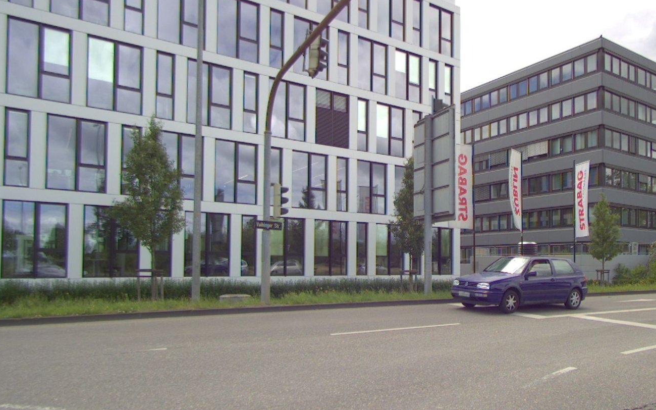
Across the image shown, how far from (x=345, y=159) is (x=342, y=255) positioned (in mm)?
5294

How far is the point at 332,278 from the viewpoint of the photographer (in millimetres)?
26600

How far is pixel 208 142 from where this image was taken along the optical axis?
82.7 feet

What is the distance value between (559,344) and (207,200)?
20052 millimetres

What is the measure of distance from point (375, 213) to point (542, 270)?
668 inches

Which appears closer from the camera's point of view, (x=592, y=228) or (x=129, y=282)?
(x=129, y=282)

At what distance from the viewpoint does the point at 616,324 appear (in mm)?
9291

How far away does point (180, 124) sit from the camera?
80.9 ft

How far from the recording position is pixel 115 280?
72.1 feet

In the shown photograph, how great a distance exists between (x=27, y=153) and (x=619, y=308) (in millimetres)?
22124

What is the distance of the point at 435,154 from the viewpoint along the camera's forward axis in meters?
15.9

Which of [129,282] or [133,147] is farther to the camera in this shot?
[129,282]

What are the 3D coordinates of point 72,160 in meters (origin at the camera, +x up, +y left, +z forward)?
(1.72, 10.57, 22.52)

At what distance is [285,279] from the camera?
2545cm

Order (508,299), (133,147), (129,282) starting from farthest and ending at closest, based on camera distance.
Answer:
(129,282) > (133,147) > (508,299)

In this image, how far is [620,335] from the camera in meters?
8.11

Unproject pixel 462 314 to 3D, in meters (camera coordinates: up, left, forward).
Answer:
(-2.32, -2.97, 10.58)

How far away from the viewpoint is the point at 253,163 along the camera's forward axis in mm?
26536

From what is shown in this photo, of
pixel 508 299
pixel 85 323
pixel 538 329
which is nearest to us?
pixel 538 329

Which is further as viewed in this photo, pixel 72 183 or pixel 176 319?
pixel 72 183

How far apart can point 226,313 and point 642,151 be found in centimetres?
5004

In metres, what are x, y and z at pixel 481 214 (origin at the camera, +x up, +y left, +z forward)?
(-1.01, -17.47, 54.96)

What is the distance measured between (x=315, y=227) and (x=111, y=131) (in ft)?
46.0
